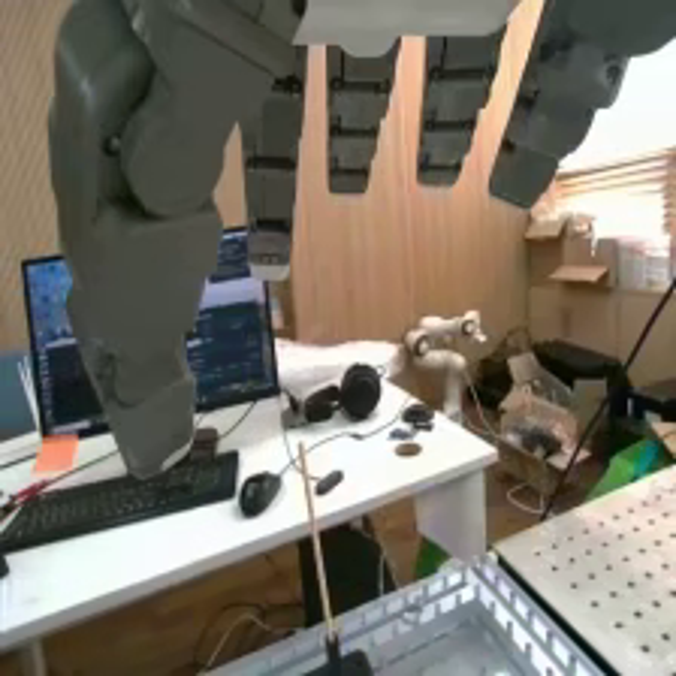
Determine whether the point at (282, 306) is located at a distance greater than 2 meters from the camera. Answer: Yep
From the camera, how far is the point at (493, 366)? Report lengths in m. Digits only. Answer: 3.07
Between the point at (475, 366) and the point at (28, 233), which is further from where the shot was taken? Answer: point at (475, 366)
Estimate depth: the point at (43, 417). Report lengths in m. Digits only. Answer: 0.94
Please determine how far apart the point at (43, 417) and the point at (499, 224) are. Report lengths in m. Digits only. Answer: 2.96
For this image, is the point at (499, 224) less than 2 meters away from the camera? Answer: Nope
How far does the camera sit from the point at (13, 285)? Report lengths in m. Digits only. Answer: 2.25
